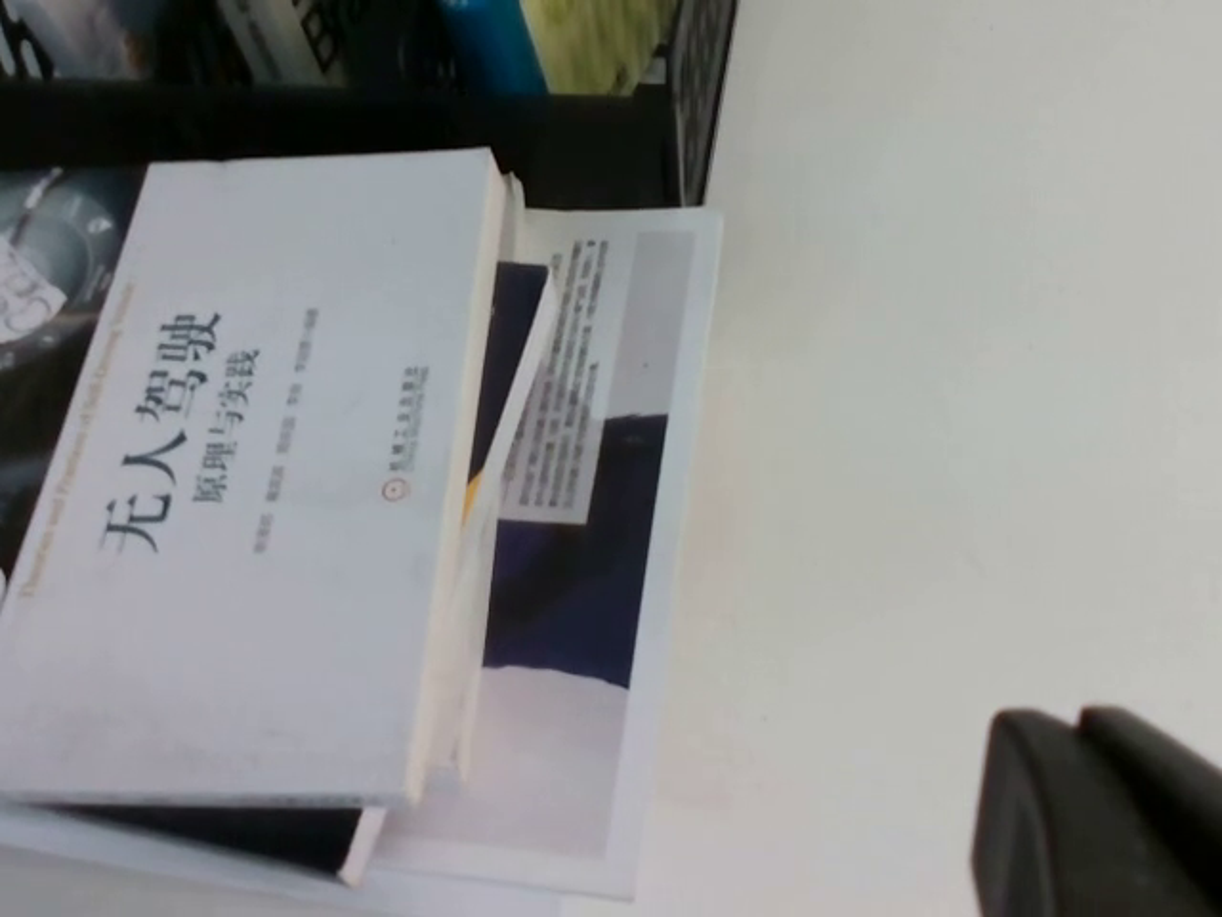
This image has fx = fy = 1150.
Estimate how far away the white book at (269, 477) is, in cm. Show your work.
Actual size ≈ 10.9 cm
Edge pixels: (55, 451), (462, 502)
Size in pixels = √((462 − 55)² + (502 − 451)²) = 410 px
Distance from the camera = focal length × actual size ÷ size in pixels = 1150 × 10.9 ÷ 410 = 30.6 cm
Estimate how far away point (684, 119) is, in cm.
37.3
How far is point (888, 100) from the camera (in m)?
0.465
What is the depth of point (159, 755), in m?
0.258
